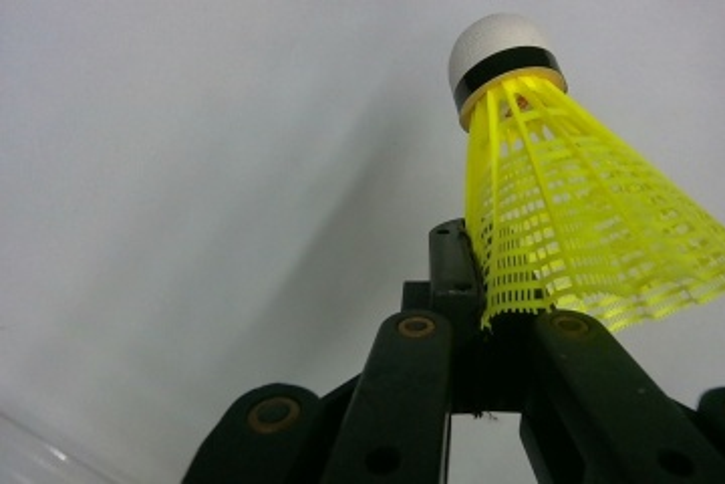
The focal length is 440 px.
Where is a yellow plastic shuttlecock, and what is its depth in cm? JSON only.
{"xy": [597, 245], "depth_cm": 8.0}
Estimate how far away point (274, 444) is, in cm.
5.3
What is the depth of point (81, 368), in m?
0.19
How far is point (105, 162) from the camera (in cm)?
19.1
